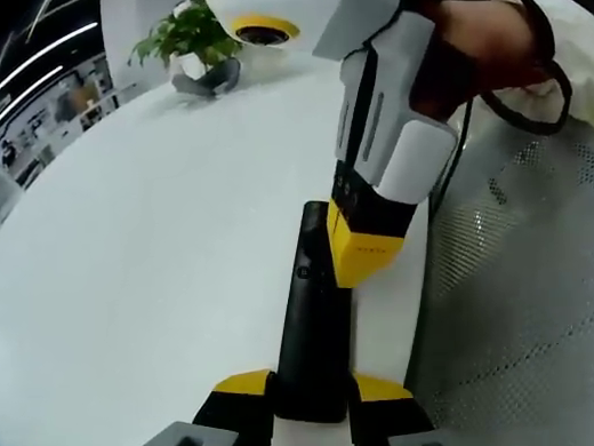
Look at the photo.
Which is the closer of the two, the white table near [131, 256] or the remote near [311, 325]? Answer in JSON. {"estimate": "remote"}
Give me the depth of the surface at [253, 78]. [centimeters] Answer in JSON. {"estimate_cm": 54}
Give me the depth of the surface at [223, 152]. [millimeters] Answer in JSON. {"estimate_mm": 293}
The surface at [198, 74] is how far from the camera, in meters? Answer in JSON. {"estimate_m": 0.53}
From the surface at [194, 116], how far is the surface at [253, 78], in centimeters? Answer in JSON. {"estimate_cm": 22}
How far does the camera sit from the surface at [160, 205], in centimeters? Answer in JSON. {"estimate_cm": 23}
